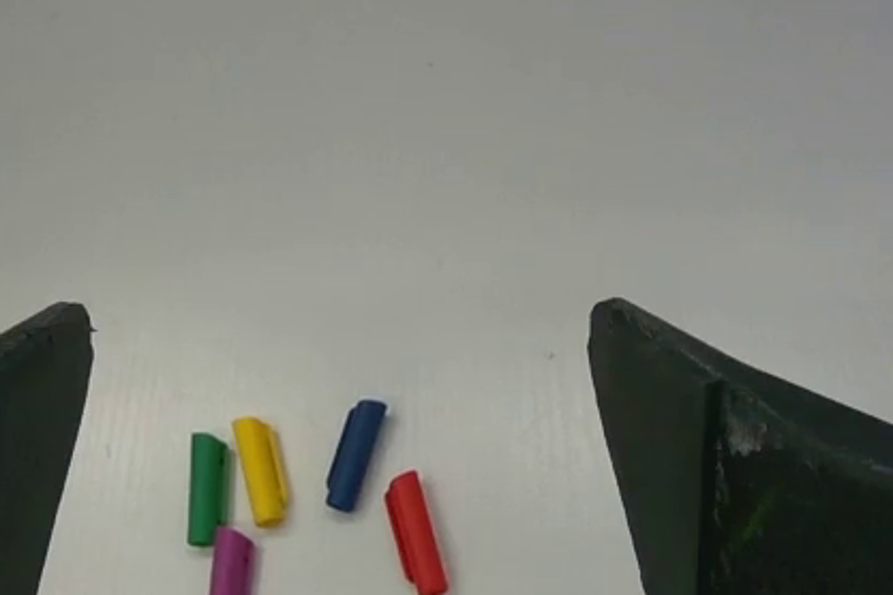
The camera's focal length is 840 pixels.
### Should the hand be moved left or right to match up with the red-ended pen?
right

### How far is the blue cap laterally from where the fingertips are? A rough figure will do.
right by 0.01 metres

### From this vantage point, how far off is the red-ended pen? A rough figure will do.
0.30 metres

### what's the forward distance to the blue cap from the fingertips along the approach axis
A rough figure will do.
0.06 metres

